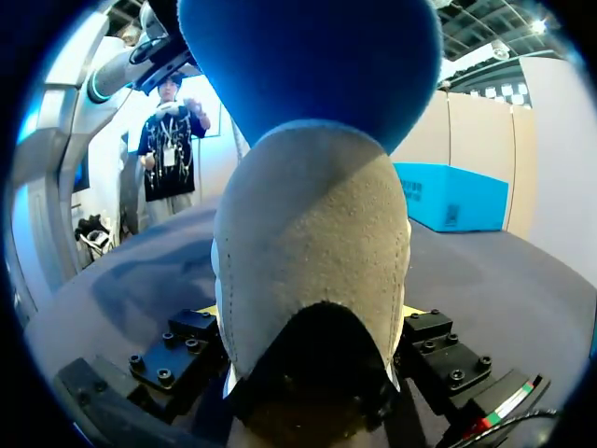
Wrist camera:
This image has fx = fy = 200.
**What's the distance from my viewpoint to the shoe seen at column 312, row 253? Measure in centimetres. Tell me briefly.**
Maybe 5.6 centimeters.

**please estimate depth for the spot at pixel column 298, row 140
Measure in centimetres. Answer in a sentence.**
The spot at pixel column 298, row 140 sits about 6.0 centimeters away.

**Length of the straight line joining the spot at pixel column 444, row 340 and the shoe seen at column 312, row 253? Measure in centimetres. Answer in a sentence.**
The distance is about 6.9 centimeters.

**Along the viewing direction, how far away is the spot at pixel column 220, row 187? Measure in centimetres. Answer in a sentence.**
I'd say 176.2 centimeters.

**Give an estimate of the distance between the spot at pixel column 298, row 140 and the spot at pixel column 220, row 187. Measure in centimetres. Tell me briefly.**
roughly 196.2 centimeters

